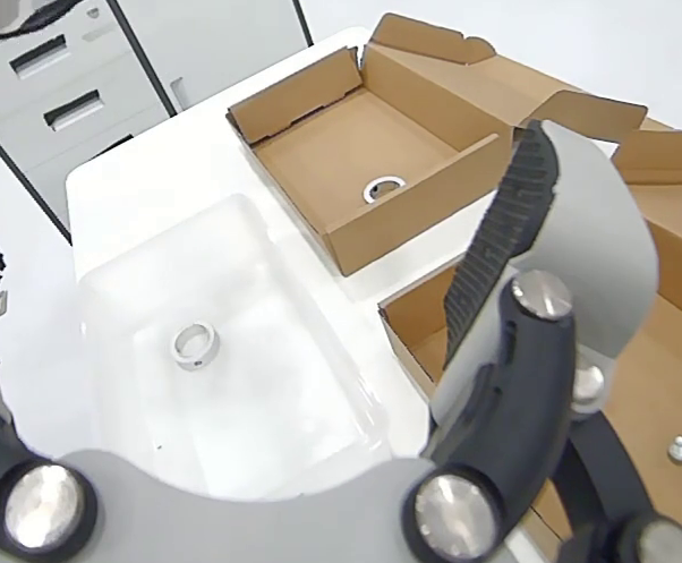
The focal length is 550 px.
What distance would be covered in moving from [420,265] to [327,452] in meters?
0.20

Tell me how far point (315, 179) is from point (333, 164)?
34 millimetres

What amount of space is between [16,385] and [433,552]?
5.850 ft

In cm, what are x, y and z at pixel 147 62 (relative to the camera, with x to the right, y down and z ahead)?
(-40.7, -43.9, 103.0)

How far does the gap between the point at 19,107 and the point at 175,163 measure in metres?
0.45

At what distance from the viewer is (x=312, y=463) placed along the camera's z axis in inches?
18.81

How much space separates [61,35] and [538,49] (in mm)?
1667

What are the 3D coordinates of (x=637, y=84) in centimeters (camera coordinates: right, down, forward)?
(91.9, -59.5, 170.6)

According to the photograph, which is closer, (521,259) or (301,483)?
(521,259)

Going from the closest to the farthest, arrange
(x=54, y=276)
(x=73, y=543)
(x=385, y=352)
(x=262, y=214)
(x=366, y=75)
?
(x=73, y=543) → (x=385, y=352) → (x=262, y=214) → (x=366, y=75) → (x=54, y=276)

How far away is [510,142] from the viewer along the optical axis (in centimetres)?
58.1

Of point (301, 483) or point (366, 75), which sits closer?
point (301, 483)

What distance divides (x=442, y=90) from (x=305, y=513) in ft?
2.11

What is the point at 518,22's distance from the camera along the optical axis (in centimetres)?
208.8

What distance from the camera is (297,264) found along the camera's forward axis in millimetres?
614

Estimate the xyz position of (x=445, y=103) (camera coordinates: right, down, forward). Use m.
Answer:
(0.124, -0.209, 0.653)

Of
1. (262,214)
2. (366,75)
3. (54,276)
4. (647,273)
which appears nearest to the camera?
(647,273)

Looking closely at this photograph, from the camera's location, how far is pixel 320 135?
2.465ft

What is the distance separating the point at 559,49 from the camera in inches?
75.70

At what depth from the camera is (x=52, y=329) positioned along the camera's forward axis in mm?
1654

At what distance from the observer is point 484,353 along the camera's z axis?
88mm

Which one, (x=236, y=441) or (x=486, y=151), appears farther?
(x=486, y=151)

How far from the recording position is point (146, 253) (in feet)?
2.26
